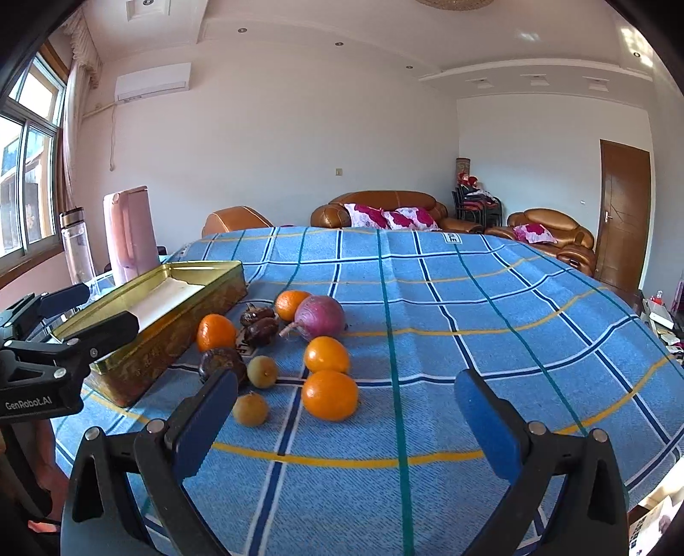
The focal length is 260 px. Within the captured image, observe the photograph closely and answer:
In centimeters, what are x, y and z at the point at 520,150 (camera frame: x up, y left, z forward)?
(223.3, -271.9, 295.1)

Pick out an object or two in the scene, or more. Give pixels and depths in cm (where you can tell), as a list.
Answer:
- cloth (492, 308): 32.0 cm
- gold tin tray (154, 355): 20.7 cm
- pink kettle (131, 229): 42.3 cm
- stem (288, 329): 23.7 cm
- clear bottle (77, 246)

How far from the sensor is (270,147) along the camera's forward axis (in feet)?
7.803

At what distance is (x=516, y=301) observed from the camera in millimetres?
316

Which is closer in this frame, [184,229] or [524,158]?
[184,229]

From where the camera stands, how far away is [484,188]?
3706 millimetres

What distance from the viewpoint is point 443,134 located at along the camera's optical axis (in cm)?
356.8

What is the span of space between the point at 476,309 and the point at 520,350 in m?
0.098

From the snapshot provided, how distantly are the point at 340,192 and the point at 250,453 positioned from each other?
3.151 meters

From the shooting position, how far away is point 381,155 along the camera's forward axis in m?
3.123

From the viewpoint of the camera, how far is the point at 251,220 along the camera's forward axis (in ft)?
4.735

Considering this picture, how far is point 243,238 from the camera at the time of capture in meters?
0.561

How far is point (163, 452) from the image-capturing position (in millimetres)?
51

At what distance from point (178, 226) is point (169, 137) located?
36.32 inches

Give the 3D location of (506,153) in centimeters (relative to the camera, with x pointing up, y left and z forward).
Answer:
(224.6, -257.3, 314.9)

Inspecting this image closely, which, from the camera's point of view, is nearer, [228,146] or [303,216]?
[228,146]

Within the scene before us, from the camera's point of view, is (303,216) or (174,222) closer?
(174,222)

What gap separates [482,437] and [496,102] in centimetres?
494.4
